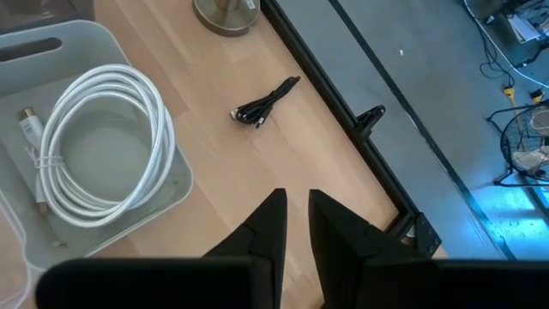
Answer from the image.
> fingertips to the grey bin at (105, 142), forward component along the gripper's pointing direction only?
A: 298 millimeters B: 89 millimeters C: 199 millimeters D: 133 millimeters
C
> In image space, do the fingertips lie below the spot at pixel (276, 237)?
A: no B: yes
A
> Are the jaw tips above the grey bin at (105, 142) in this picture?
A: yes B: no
B
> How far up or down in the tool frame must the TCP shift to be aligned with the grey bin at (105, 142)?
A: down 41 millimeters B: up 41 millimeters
A
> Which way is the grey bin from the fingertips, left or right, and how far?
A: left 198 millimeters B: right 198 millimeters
A
